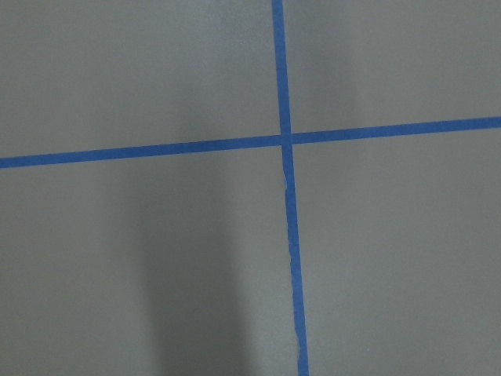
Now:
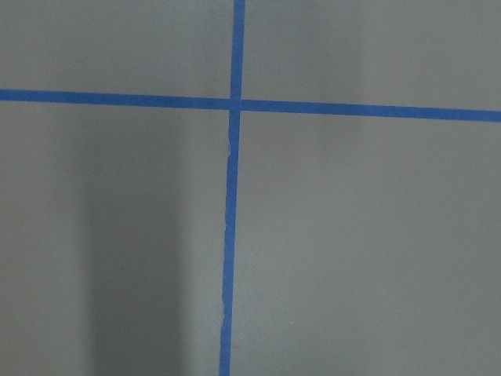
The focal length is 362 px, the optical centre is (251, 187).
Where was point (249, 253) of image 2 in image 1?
[317, 283]
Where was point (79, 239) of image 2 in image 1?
[152, 285]
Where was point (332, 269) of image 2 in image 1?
[404, 291]
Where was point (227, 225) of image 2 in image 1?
[292, 257]
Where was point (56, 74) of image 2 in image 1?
[118, 133]
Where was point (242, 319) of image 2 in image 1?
[318, 350]
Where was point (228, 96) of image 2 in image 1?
[279, 133]
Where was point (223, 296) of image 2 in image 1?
[296, 328]
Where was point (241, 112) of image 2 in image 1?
[293, 146]
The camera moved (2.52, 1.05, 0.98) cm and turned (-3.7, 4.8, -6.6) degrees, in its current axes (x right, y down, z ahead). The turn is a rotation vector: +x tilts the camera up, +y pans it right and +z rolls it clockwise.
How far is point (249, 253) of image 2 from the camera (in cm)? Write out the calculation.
In image 1: (317, 283)
Lens distortion: small
With the camera's turn undone = (317, 283) rotated by (3.7, -4.8, 6.6) degrees = (276, 263)
Shift in x = 276 - 249 = 27 px
Pixels from centre = 276 - 251 = 25 px
Depth = (focal length · move right - pixels from centre · move ahead) / shift = (362 · 2.52 - 25 · 0.98) / 27 = (912.24 - 24.5) / 27 = 887.74 / 27 = 32.9 cm
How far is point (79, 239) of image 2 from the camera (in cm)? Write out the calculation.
In image 1: (152, 285)
Lens distortion: small
With the camera's turn undone = (152, 285) rotated by (3.7, -4.8, 6.6) degrees = (111, 249)
Shift in x = 111 - 79 = 32 px
Pixels from centre = 111 - 251 = -140 px
Depth = (focal length · move right - pixels from centre · move ahead) / shift = (362 · 2.52 - (-140) · 0.98) / 32 = (912.24 - (-137.2)) / 32 = 1049.44 / 32 = 32.8 cm
